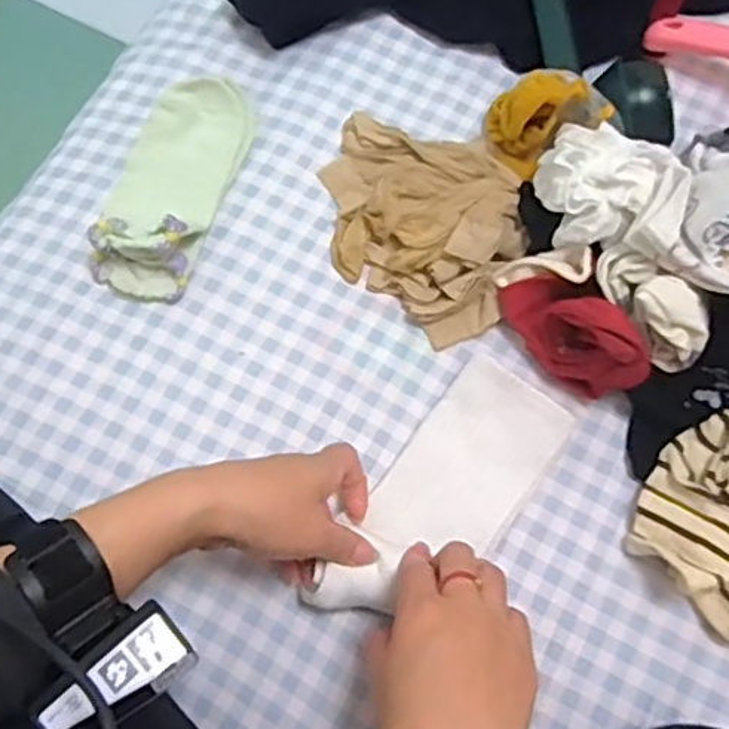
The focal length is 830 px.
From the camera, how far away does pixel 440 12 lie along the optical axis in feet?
2.093

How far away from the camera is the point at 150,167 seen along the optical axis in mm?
571

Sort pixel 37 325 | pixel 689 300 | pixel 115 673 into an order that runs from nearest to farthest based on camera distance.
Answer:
pixel 115 673 → pixel 689 300 → pixel 37 325

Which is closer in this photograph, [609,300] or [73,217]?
[609,300]

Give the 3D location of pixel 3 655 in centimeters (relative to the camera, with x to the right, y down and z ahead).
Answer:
(-14.9, 12.0, 34.2)

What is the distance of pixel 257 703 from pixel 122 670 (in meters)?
0.151

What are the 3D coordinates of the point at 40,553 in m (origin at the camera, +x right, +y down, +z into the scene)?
(-0.142, 0.083, 0.363)

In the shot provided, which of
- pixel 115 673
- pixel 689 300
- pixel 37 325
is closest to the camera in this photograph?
pixel 115 673

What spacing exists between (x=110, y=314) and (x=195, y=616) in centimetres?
20.2

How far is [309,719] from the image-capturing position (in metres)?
0.489

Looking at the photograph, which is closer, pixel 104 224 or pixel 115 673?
pixel 115 673

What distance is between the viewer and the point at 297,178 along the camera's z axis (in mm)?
592

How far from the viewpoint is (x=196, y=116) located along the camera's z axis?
0.591 meters

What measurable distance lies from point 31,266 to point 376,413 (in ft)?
0.838

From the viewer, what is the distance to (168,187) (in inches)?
22.44

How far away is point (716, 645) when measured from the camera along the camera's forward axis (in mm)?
515

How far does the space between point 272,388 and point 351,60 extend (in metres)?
0.264

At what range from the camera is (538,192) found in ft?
1.748

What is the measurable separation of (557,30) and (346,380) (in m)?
0.316

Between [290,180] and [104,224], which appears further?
[290,180]

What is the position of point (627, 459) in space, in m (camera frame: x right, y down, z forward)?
(0.168, 0.061, 0.548)

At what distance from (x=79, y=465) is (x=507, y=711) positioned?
288 mm

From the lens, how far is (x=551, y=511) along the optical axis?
0.535 m
